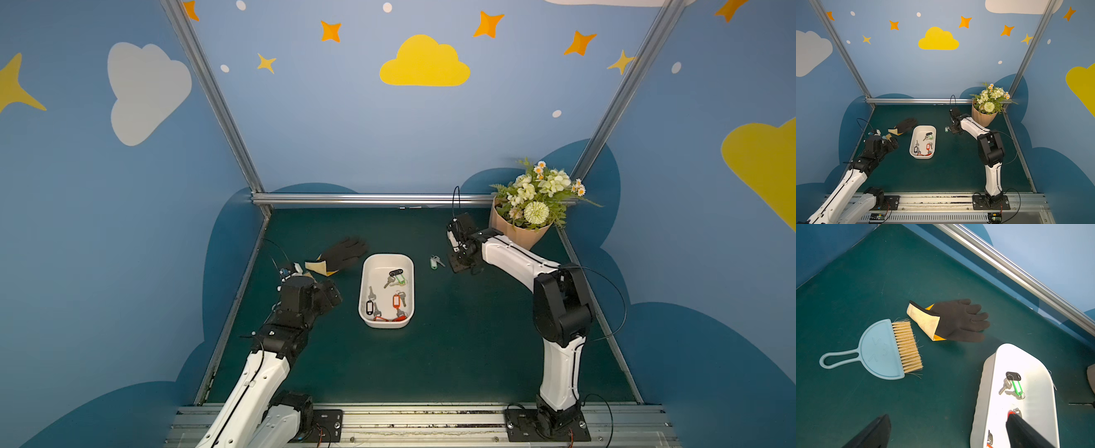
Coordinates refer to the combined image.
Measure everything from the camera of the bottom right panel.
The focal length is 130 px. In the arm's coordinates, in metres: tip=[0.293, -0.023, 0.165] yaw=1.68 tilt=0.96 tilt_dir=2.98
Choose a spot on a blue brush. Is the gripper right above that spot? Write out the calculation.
Blue brush: at (886, 350)
Where the gripper would land: (917, 410)
Error right in the picture ~ -0.069 m
Error up in the picture ~ 0.096 m
Picture right, in the arm's axes = (cos(yaw), sin(yaw)) = (cos(1.68), sin(1.68)) = (-0.109, 0.994)
Picture up, in the arm's axes = (-sin(yaw), cos(yaw)) = (-0.994, -0.109)
Move = error right * picture right + error up * picture up = -0.069 * (-0.109, 0.994) + 0.096 * (-0.994, -0.109) = (-0.088, -0.079) m
Goal = tip + move = (0.293, -0.023) + (-0.088, -0.079) = (0.205, -0.102) m
Length of the move = sqrt((-0.088)**2 + (-0.079)**2) = 0.118 m
Lined up (within 0.02 m)? 0.118 >= 0.02, so no
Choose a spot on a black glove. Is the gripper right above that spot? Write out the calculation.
Black glove: at (961, 321)
Where the gripper would land: (917, 410)
Error right in the picture ~ 0.085 m
Error up in the picture ~ 0.184 m
Picture right, in the arm's axes = (cos(yaw), sin(yaw)) = (cos(1.68), sin(1.68)) = (-0.109, 0.994)
Picture up, in the arm's axes = (-sin(yaw), cos(yaw)) = (-0.994, -0.109)
Move = error right * picture right + error up * picture up = 0.085 * (-0.109, 0.994) + 0.184 * (-0.994, -0.109) = (-0.192, 0.064) m
Goal = tip + move = (0.293, -0.023) + (-0.192, 0.064) = (0.101, 0.041) m
Length of the move = sqrt((-0.192)**2 + 0.064**2) = 0.202 m
Lined up (within 0.02 m)? 0.202 >= 0.02, so no
